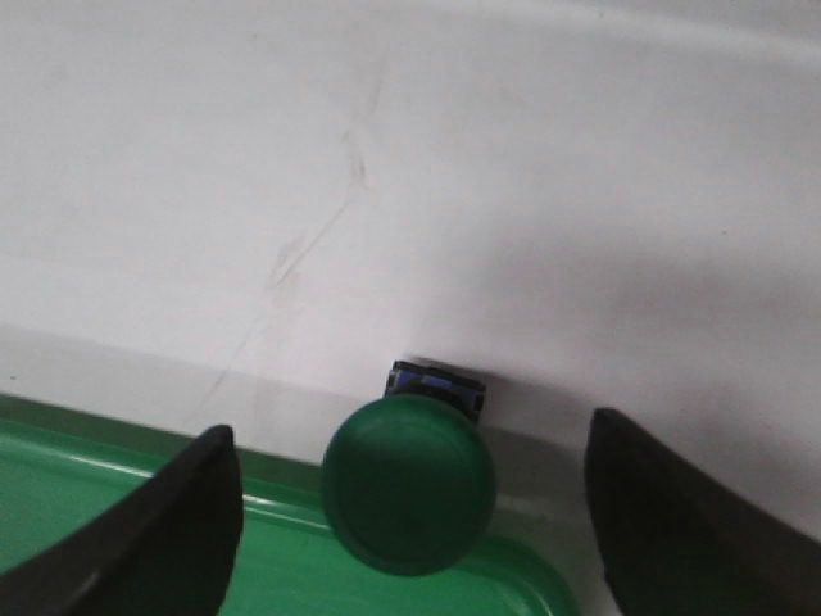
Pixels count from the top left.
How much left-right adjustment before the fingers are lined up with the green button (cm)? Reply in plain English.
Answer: Probably 0.3 centimetres left.
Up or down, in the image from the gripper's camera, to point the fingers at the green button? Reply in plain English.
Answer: Down, in the camera frame.
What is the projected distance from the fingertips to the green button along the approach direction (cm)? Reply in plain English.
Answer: Approx. 1.8 centimetres.
